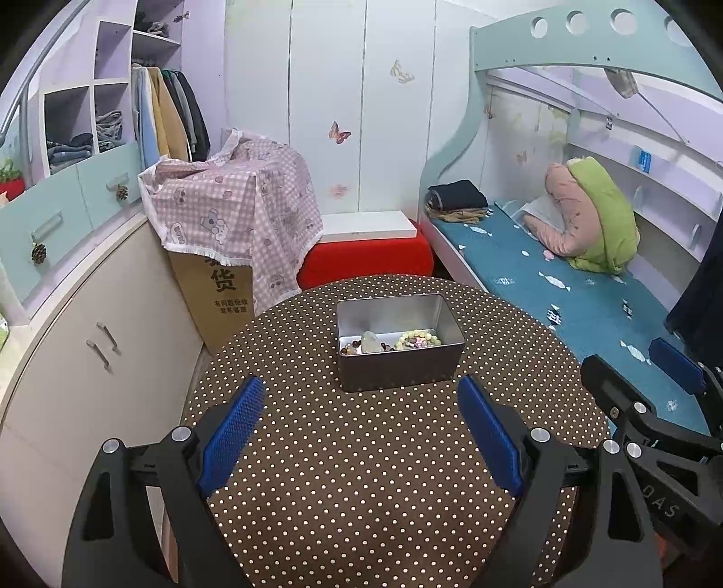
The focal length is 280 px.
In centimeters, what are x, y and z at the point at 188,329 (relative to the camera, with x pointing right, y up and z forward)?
(-78.2, -11.8, 107.2)

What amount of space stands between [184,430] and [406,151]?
1719 mm

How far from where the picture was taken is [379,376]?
31.2 cm

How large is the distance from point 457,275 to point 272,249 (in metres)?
0.85

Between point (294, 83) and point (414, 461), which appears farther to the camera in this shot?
point (294, 83)

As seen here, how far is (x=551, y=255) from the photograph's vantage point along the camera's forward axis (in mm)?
1233

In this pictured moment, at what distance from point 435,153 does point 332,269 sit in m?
0.95

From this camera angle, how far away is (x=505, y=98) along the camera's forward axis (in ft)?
4.08

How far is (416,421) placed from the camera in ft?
0.97

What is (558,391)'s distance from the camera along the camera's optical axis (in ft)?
1.01

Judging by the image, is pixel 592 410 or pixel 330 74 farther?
pixel 330 74

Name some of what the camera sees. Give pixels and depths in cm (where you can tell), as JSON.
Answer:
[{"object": "round brown polka-dot table", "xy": [362, 476], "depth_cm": 24.5}, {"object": "red stool", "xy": [366, 257], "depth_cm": 146.4}, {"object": "grey metal tin", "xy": [400, 362], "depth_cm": 30.3}, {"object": "pink checked cloth", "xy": [227, 211], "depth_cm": 81.1}, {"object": "blue sheet", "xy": [565, 289], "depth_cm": 99.7}, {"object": "pale green bead bracelet", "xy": [419, 340]}]

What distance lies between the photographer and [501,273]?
1077 millimetres

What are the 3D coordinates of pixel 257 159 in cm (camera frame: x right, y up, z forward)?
(-46.2, 63.2, 105.2)

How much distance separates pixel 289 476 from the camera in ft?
0.79

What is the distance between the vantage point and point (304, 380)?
1.126 feet

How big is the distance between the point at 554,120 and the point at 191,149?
2282 millimetres

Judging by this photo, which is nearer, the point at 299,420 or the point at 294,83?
the point at 299,420
